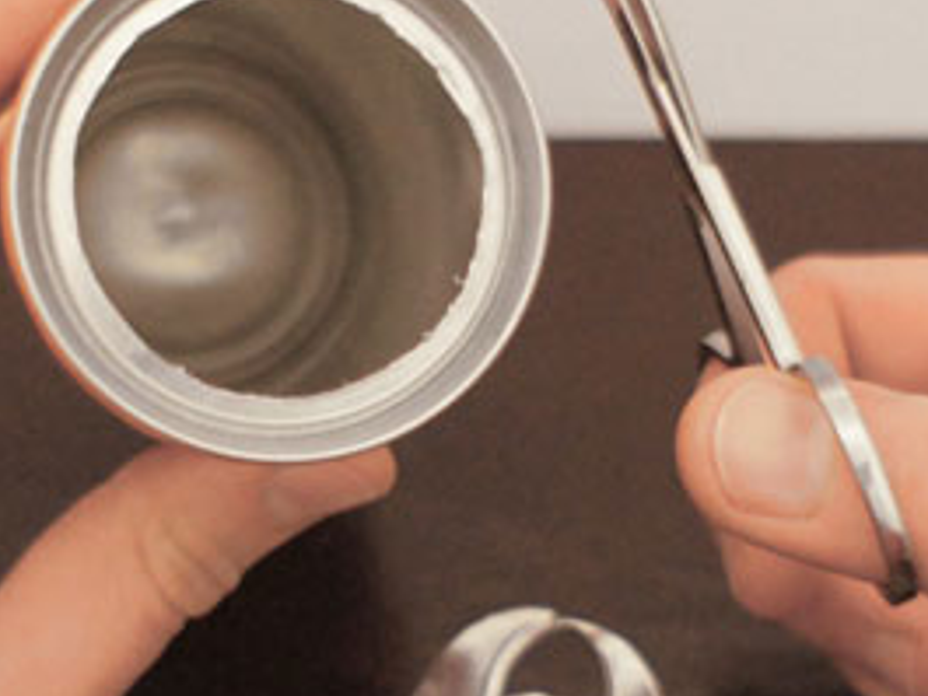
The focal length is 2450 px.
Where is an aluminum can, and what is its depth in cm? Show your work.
Position in the image: (278, 194)
Edges: (12, 138), (537, 250)
Size in pixels = sqrt((537 - 12)**2 + (250 - 138)**2) = 537 px
True size ~ 5.4 cm
Distance from the camera = focal length * true size / size in pixels = 2450 * 5.4 / 537 = 24.6 cm
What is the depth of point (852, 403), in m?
0.235
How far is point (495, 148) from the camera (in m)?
0.234
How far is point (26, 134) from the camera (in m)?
0.227
